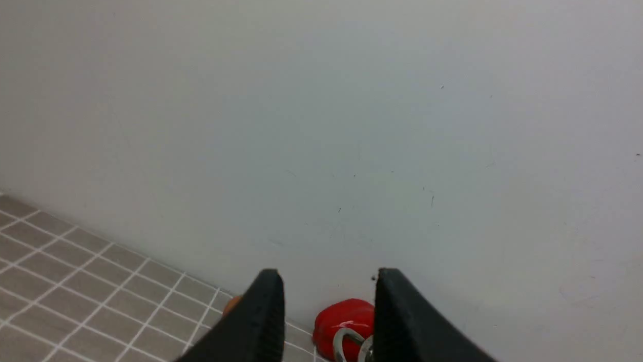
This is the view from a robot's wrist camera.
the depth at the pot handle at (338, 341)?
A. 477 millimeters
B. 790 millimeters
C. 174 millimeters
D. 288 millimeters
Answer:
A. 477 millimeters
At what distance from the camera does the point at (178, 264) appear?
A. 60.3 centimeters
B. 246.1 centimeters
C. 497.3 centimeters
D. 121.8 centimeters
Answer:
A. 60.3 centimeters
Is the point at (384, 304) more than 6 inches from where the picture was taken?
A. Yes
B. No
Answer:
B. No
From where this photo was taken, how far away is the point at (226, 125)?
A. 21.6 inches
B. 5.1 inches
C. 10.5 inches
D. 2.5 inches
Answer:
A. 21.6 inches
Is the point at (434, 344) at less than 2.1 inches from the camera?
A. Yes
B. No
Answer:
B. No
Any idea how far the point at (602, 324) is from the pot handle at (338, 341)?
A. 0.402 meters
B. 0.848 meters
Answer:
A. 0.402 meters
